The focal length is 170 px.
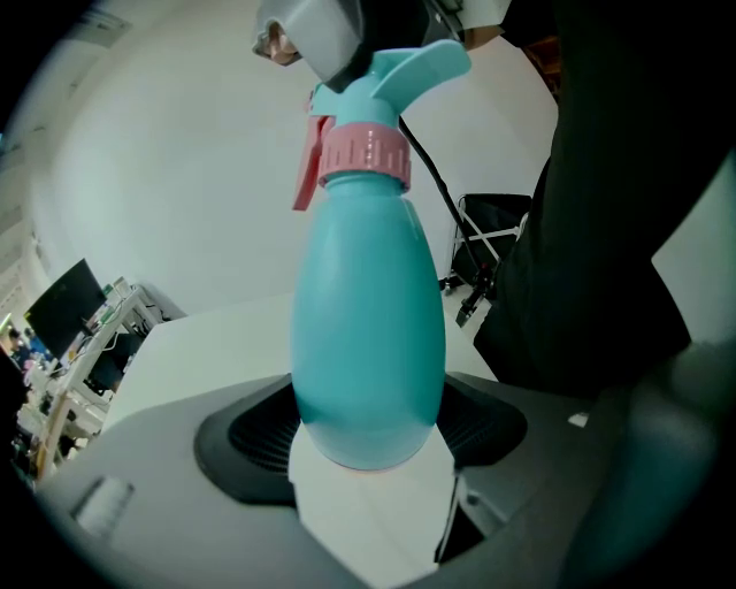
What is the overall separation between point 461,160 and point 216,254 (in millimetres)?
1604

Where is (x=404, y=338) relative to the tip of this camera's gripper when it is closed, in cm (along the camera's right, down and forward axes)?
(0.3, -3.9, -6.0)

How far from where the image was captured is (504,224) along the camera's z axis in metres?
0.731

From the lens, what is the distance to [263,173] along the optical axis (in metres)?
0.692

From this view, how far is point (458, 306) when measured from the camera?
131.2 cm

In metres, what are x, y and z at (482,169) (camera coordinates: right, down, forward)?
(0.744, -0.790, 0.865)

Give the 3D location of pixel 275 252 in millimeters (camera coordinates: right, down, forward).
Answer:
(-550, -234, 957)

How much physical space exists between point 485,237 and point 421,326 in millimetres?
1076

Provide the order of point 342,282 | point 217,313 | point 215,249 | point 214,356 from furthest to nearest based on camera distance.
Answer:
point 215,249
point 217,313
point 214,356
point 342,282

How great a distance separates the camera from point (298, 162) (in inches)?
27.73

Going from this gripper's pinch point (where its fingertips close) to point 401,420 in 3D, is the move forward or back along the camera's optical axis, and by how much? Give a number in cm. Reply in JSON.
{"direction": "back", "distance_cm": 5.7}

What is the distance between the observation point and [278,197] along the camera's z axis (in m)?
0.782

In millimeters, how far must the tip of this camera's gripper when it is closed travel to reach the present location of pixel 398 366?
67

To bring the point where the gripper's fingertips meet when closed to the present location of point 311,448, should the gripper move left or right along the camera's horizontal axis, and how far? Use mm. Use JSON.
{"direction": "left", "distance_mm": 69}

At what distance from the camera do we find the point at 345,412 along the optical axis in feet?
0.174

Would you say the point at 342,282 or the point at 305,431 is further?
the point at 305,431

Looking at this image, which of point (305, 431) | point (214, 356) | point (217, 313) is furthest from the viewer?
point (217, 313)

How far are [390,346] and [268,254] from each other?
43.81 inches

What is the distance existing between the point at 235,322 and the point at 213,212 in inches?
33.98

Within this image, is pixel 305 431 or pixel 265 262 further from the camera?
pixel 265 262

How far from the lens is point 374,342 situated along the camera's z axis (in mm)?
49

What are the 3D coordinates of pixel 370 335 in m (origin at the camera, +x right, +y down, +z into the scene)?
(0.001, 0.013, 0.049)

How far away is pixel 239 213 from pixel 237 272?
385 millimetres

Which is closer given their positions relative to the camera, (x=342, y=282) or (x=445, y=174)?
(x=342, y=282)

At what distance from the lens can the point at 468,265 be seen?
1117 millimetres

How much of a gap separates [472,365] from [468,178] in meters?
1.178

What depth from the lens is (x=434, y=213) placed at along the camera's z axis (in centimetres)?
101.6
